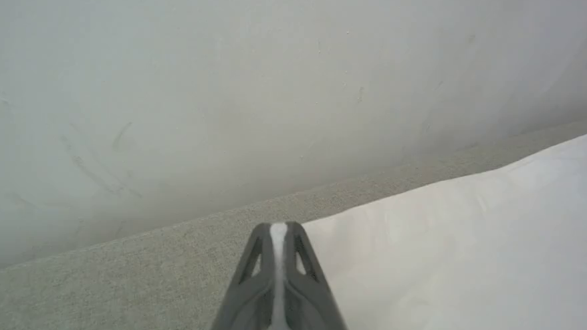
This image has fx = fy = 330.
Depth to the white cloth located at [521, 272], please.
~18.9 cm

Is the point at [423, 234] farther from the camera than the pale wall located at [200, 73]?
no

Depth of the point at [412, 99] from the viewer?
~35.7 cm

